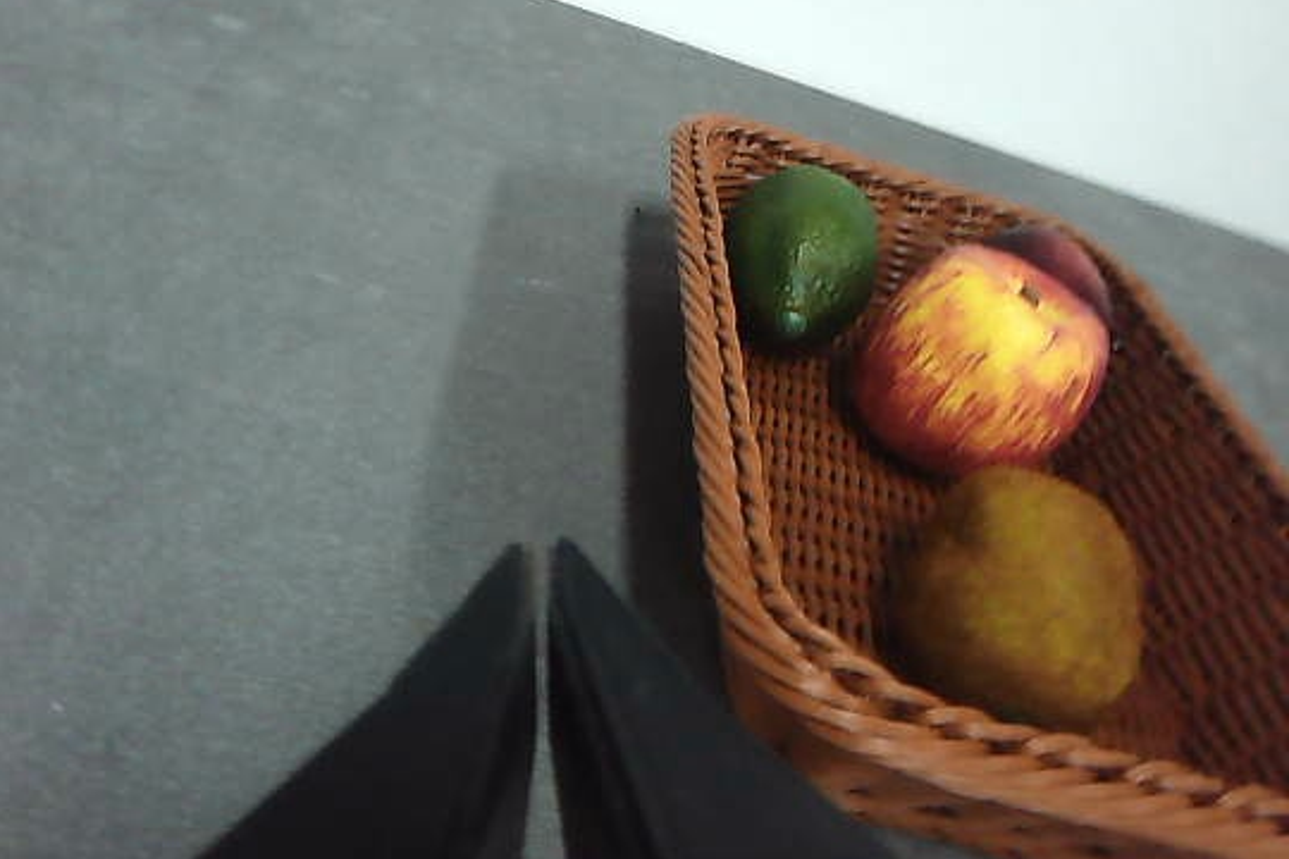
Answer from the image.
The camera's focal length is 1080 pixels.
I'd like to know the width of the red-yellow apple. Roughly is fine.
=> Just about 7 centimetres.
Could you estimate how far the red-yellow apple is from the camera? Roughly is fine.
=> It's about 33 centimetres away.
Find the distance between the green lime and the camera. Roughly is fine.
=> Close to 37 centimetres.
